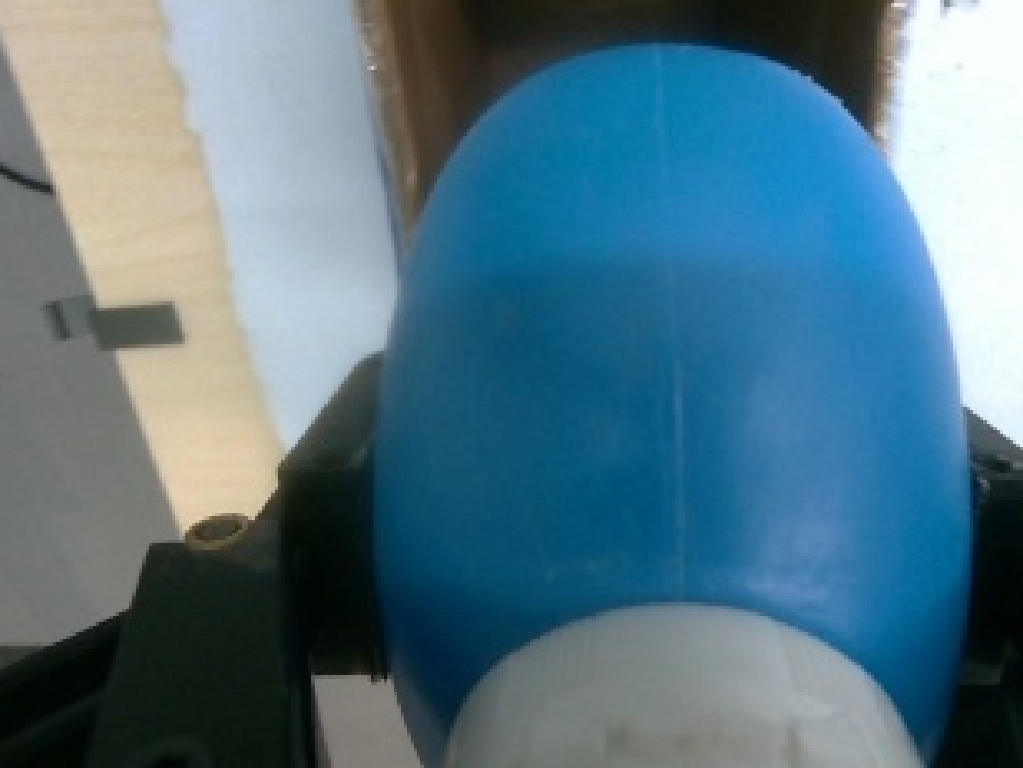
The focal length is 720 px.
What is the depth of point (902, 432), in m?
0.067
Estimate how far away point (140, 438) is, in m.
1.054
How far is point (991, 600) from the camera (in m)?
0.078
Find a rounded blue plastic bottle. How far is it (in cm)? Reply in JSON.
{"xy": [677, 428], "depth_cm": 6.4}
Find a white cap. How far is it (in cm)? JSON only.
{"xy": [670, 686], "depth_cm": 5.4}
